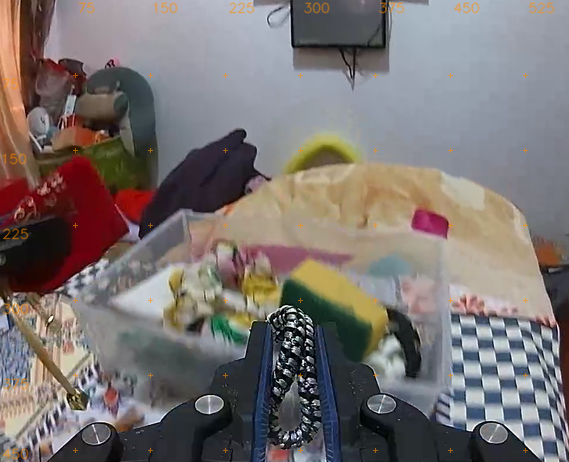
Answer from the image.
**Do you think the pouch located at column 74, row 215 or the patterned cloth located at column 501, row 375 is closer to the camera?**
pouch

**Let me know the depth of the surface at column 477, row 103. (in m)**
1.34

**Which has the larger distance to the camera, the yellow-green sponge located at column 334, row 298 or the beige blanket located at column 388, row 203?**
beige blanket

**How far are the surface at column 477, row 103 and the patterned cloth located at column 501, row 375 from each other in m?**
1.44

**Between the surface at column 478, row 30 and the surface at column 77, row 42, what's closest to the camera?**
surface at column 478, row 30

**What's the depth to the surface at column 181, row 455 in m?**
0.06

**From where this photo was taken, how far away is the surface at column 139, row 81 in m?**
1.65

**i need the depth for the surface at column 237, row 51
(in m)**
1.54

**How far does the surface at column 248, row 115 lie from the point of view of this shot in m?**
1.66

